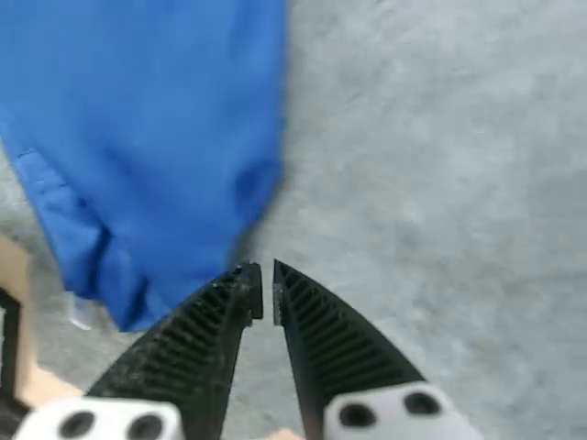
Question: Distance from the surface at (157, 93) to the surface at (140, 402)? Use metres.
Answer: 0.153 m

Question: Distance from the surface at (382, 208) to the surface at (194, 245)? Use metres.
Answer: 0.095 m

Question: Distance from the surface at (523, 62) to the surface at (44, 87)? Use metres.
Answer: 0.223 m

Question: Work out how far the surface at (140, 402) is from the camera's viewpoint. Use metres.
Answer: 0.076 m

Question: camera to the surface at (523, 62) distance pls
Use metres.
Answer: 0.191 m

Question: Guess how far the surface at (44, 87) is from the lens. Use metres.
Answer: 0.198 m

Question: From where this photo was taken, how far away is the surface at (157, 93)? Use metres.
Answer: 0.195 m

